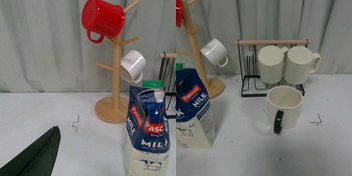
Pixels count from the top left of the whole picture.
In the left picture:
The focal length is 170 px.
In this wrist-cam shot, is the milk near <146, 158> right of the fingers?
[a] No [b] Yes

b

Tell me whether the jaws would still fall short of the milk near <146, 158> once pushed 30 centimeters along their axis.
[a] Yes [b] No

b

